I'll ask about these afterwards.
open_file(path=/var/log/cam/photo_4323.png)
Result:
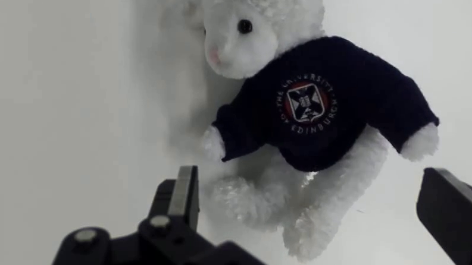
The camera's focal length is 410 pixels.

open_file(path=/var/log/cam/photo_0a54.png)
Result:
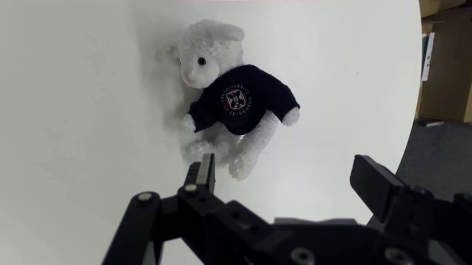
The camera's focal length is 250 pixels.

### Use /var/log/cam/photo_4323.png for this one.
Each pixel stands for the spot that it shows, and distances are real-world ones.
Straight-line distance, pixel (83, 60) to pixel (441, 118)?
42.4 centimetres.

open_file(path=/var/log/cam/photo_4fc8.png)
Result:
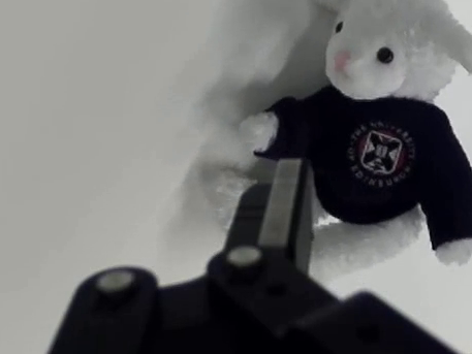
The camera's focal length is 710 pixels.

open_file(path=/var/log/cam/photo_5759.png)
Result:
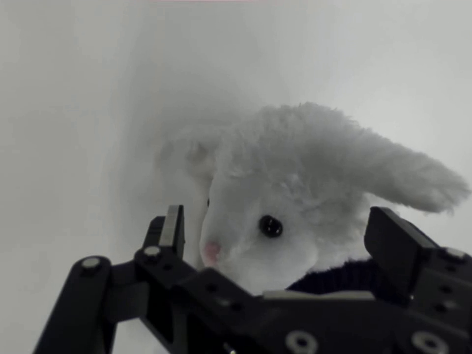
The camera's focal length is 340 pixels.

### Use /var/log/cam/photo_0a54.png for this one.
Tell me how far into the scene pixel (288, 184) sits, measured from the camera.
63.8 centimetres.

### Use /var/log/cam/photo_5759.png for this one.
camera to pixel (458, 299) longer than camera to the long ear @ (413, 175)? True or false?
False.

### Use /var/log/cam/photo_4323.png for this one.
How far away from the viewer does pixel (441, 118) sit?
51.1 centimetres.

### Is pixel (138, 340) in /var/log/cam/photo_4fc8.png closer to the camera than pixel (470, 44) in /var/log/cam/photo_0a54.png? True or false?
True.

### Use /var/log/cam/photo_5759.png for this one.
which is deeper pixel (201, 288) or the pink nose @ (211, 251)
The pink nose @ (211, 251).

